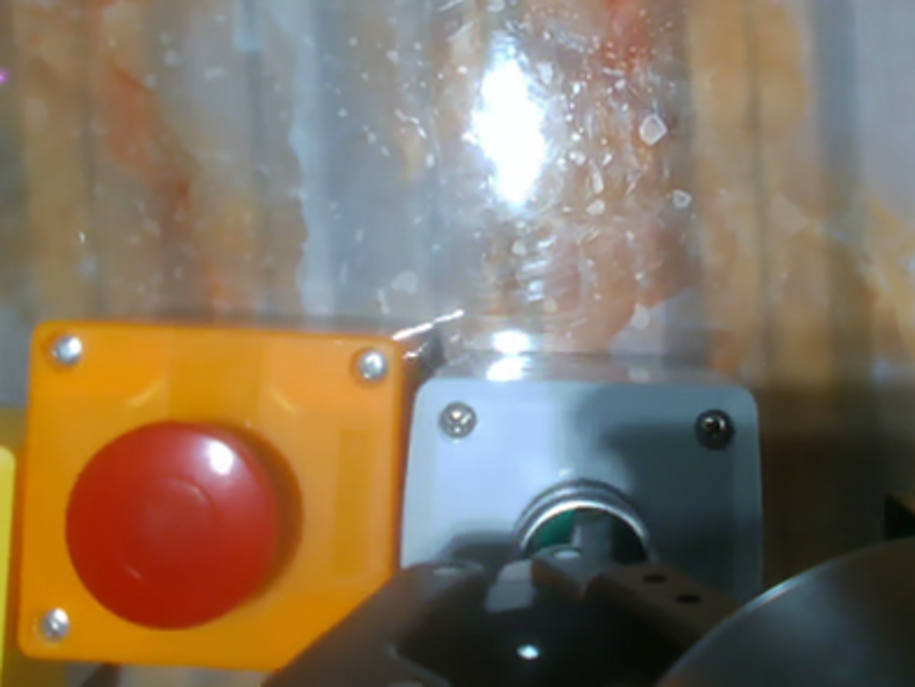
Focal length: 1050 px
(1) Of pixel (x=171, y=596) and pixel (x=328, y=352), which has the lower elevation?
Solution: pixel (x=328, y=352)
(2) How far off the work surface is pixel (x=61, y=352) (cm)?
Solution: 6.1 cm
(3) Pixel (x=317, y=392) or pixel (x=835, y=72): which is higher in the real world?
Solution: pixel (x=317, y=392)
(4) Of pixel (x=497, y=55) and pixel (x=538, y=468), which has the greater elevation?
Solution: pixel (x=538, y=468)
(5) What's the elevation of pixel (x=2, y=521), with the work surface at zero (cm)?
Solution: 6.5 cm
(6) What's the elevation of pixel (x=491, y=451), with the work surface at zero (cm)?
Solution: 7.4 cm
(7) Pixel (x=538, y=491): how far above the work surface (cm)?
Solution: 7.5 cm
